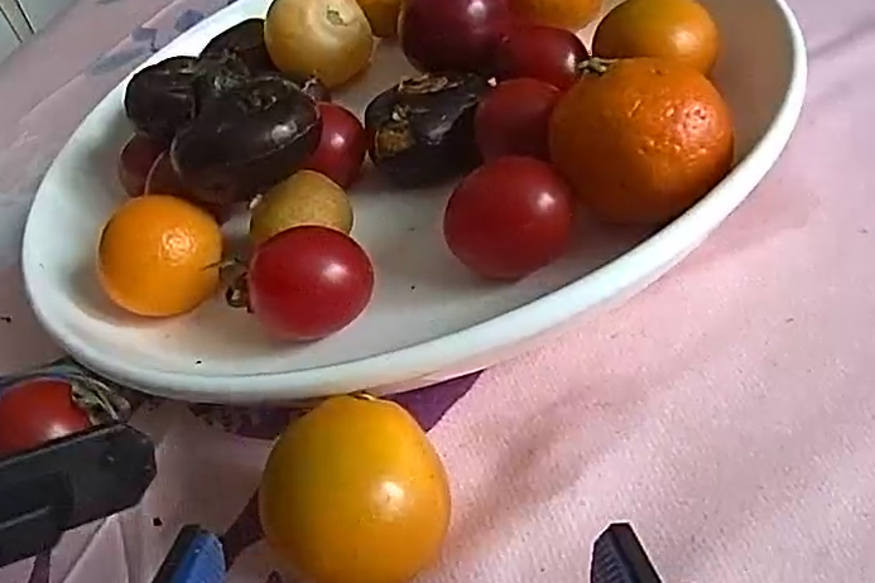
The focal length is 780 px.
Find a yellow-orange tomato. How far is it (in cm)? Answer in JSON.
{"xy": [352, 495], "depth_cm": 14.0}
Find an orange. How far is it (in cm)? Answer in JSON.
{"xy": [640, 135], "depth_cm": 16.8}
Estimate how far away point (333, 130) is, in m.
0.231
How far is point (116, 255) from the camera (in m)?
0.204
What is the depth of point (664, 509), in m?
0.151
